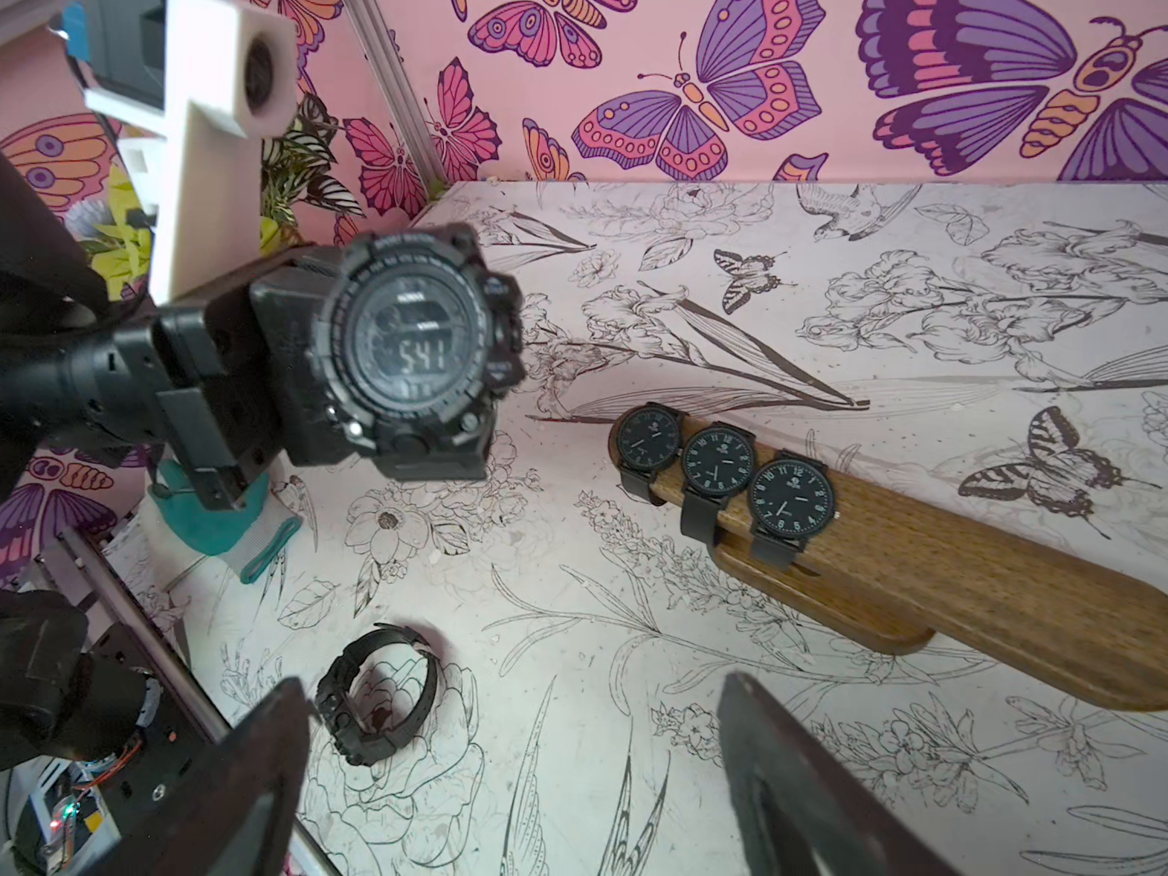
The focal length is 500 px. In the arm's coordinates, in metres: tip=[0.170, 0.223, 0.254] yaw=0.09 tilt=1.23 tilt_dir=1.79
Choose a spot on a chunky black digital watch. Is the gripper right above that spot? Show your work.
Chunky black digital watch: pixel (414, 346)
Spot straight below the gripper: (675, 843)
Error right in the picture ≈ -0.011 m
Error up in the picture ≈ 0.062 m
Picture right, in the arm's axes = (cos(yaw), sin(yaw)) = (cos(0.09), sin(0.09)) = (0.996, 0.090)
Picture up, in the arm's axes = (-sin(yaw), cos(yaw)) = (-0.090, 0.996)
Move = error right · picture right + error up · picture up = -0.011 · (0.996, 0.090) + 0.062 · (-0.090, 0.996) = (-0.017, 0.061) m
Target = tip + move = (0.170, 0.223) + (-0.017, 0.061) = (0.153, 0.284) m
Length of the move = √((-0.017)² + 0.061²) = 0.063 m
Lined up (within 0.02 m)? 0.063 ≥ 0.02, so no
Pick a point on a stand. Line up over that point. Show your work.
Stand: pixel (971, 593)
Spot straight below the gripper: (675, 843)
Error right in the picture ≈ 0.151 m
Error up in the picture ≈ 0.073 m
Picture right, in the arm's axes = (cos(yaw), sin(yaw)) = (cos(0.09), sin(0.09)) = (0.996, 0.090)
Picture up, in the arm's axes = (-sin(yaw), cos(yaw)) = (-0.090, 0.996)
Move = error right · picture right + error up · picture up = 0.151 · (0.996, 0.090) + 0.073 · (-0.090, 0.996) = (0.144, 0.086) m
Target = tip + move = (0.170, 0.223) + (0.144, 0.086) = (0.314, 0.309) m
Length of the move = √(0.144² + 0.086²) = 0.168 m
Lined up before the move (within 0.02 m)? 0.168 ≥ 0.02, so no
